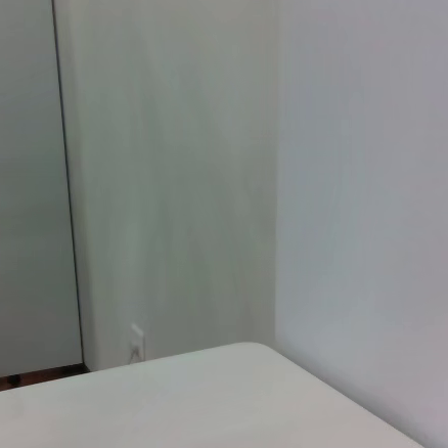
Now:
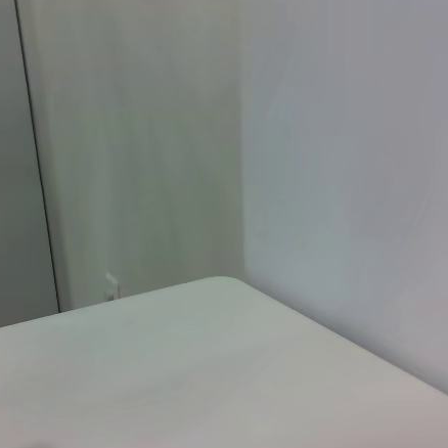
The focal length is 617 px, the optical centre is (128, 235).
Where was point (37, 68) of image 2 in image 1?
[74, 119]
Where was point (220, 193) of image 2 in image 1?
[250, 255]
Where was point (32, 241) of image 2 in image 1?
[60, 287]
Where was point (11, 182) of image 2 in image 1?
[43, 228]
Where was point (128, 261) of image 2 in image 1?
[155, 313]
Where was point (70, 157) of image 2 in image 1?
[102, 207]
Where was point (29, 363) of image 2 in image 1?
[57, 425]
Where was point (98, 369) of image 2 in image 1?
[125, 436]
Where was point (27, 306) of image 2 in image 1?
[51, 351]
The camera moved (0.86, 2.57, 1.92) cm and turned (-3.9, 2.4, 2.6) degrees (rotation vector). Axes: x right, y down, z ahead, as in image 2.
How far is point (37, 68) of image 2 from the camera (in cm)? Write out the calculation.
In image 1: (74, 119)
Lens distortion: small
Corrected for the turn = (74, 119) rotated by (3.9, -2.4, -2.6) degrees = (41, 77)
Disparity in y = 77 - 68 = 9 px, too small to triangulate
Estimated depth ≈ 190.6 cm
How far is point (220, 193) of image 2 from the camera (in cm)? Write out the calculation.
In image 1: (250, 255)
Lens distortion: small
Corrected for the turn = (250, 255) rotated by (3.9, -2.4, -2.6) degrees = (223, 208)
Disparity in y = 208 - 193 = 15 px
Pixels from centre = 208 - 235 = -27 px
Depth = (focal length * move down - pixels from centre * move ahead) / disparity = (617 * 2.57 - (-27) * 1.92) / 15 = (1585.69 - (-51.84)) / 15 = 1637.53 / 15 = 109.2 cm
